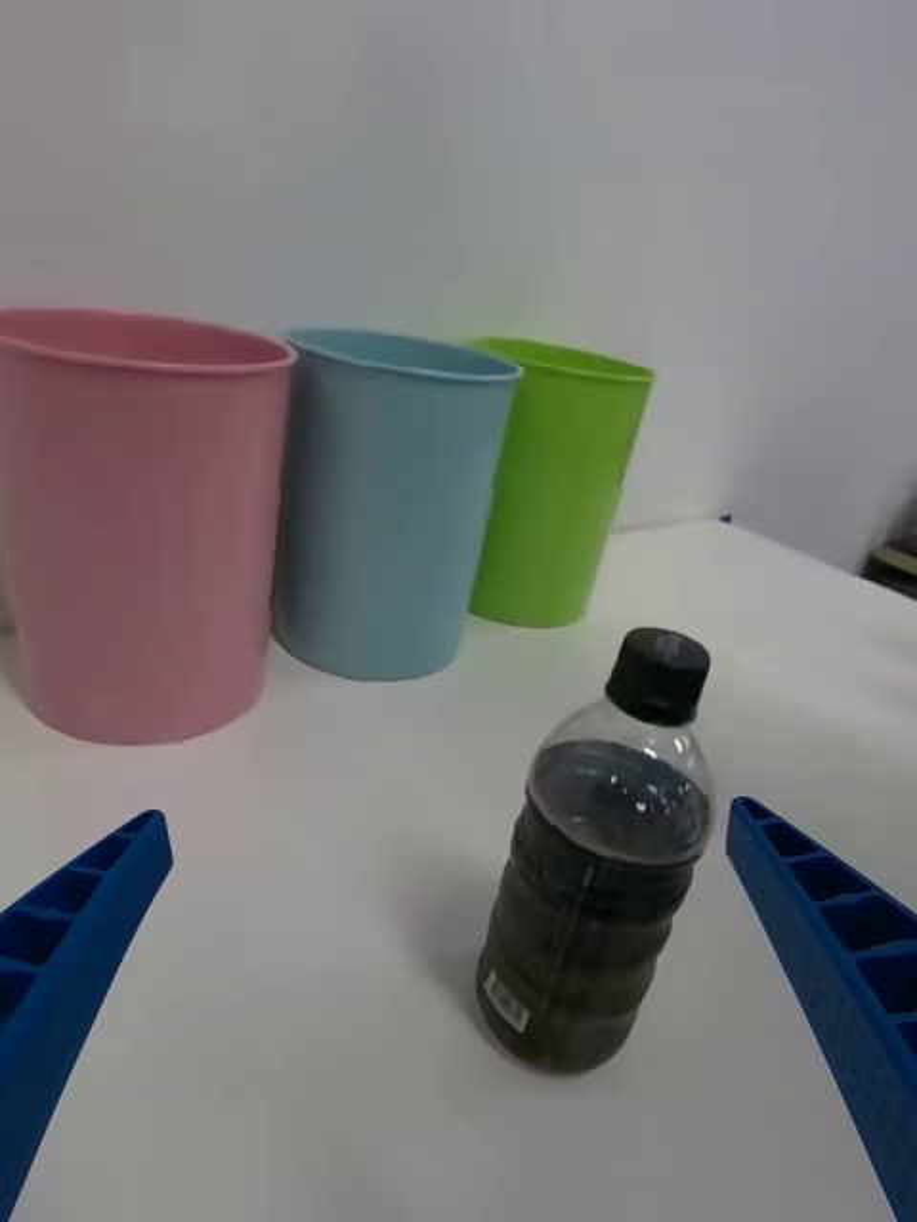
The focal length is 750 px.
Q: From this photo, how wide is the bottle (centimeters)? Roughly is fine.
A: 7 centimeters
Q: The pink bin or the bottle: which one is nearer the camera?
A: the bottle
